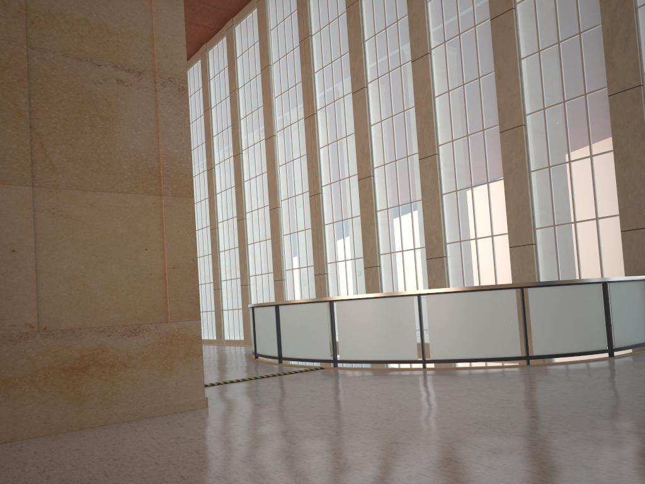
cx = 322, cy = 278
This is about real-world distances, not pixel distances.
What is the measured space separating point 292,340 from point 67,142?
8285mm

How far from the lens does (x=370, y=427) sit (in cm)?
695

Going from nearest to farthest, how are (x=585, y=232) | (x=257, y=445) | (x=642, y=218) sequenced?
(x=257, y=445) < (x=642, y=218) < (x=585, y=232)

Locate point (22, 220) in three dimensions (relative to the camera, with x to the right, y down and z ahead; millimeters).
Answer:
(-4216, -819, 7829)

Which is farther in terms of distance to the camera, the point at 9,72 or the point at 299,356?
the point at 299,356

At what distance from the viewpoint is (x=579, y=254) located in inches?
596

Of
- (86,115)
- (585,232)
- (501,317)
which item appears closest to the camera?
(86,115)

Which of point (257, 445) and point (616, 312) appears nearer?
point (257, 445)

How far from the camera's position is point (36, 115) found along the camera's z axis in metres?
8.08

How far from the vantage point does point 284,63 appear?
1038 inches

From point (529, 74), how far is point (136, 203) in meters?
12.5

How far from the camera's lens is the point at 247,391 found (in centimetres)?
1077

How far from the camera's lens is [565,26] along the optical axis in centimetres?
1532

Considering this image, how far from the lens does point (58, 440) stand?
739cm

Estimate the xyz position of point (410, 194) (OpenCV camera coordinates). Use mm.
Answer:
(3182, -3024, 20041)

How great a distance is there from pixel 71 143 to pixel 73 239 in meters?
1.44

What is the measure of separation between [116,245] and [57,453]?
3.25 m

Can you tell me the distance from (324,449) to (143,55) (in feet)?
22.8

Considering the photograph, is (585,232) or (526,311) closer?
(585,232)

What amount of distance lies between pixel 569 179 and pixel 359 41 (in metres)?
10.7

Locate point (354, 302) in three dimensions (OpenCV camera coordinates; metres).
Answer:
(0.76, 0.58, 13.40)

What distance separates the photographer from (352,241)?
22.7 metres

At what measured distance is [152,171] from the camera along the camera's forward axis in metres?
9.06
